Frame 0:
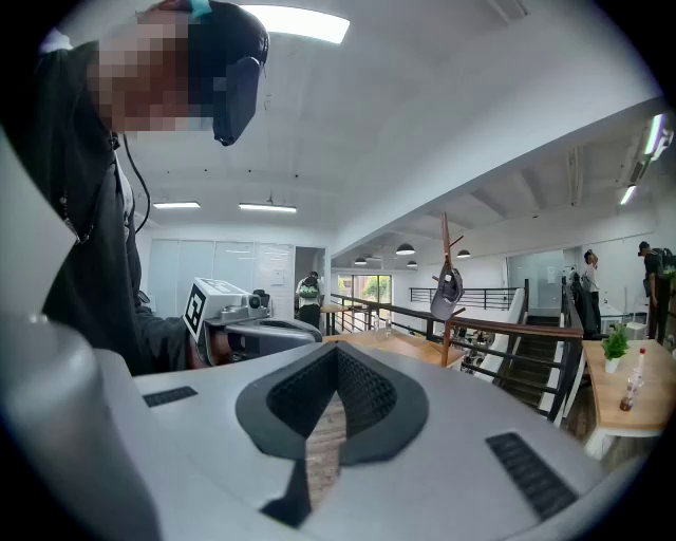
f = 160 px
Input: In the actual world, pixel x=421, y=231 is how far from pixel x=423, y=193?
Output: Straight line: 3.28 m.
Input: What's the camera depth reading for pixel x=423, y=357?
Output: Its depth is about 0.96 m.
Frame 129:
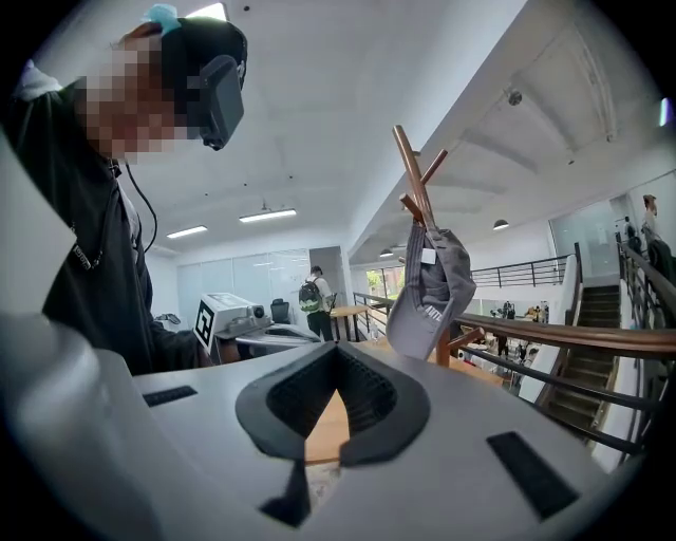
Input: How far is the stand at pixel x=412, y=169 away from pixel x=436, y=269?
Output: Estimated: 0.29 m.
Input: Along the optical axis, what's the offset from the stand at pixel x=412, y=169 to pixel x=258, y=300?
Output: Roughly 3.38 m farther from the camera.
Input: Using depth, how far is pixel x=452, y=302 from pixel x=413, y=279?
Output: It comes to 0.10 m.
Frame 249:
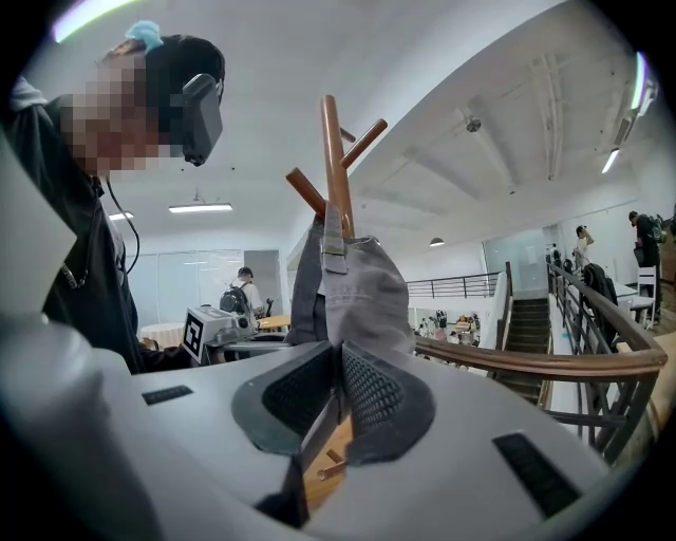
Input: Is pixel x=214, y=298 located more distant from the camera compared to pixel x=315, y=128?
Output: yes
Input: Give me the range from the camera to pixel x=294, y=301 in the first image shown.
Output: About 4.46 m from the camera.
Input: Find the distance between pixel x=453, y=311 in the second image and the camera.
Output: Maybe 0.25 m.
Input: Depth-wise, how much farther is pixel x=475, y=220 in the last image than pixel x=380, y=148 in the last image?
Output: Around 2.37 m, I think.
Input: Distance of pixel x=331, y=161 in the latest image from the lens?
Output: Looks like 0.20 m.
